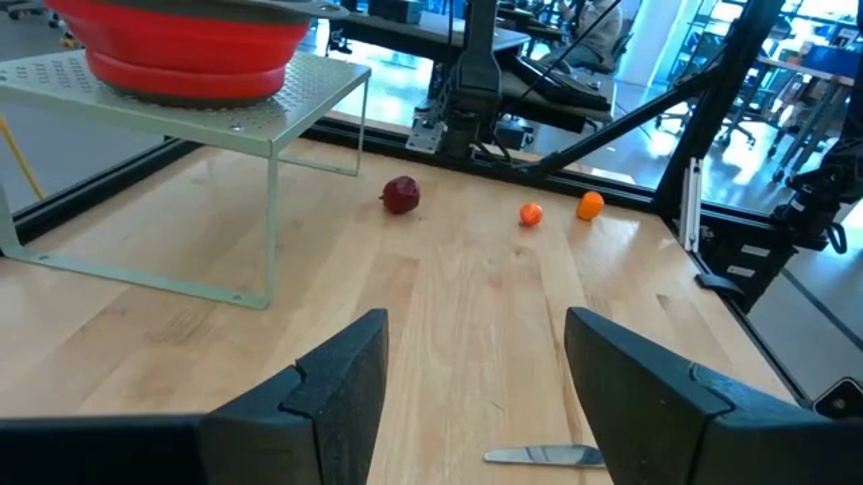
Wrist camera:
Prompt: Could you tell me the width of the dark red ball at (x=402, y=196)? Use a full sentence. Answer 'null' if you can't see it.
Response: The real-world width of the dark red ball at (x=402, y=196) is close to 47 mm.

